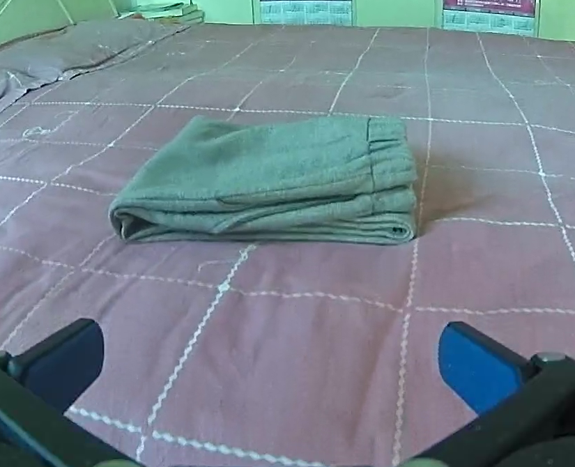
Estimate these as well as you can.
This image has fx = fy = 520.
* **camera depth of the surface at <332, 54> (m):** 1.16
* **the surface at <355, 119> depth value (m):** 0.61
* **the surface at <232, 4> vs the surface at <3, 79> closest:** surface at <3, 79>
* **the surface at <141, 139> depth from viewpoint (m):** 0.76
